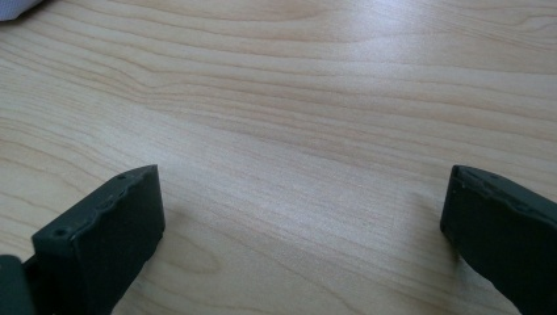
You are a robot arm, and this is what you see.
(1) How far is point 336,61 from where the picture was taken? Reply in plain English.
Solution: It's roughly 130 mm from the lens.
(2) Which of these two is further from the camera: point 486,268, point 221,251? Reply in plain English.
Solution: Point 221,251 is further away.
(3) Guess how far point 314,175 is from the lens. Reply in plain English.
Solution: Point 314,175 sits about 105 mm away.
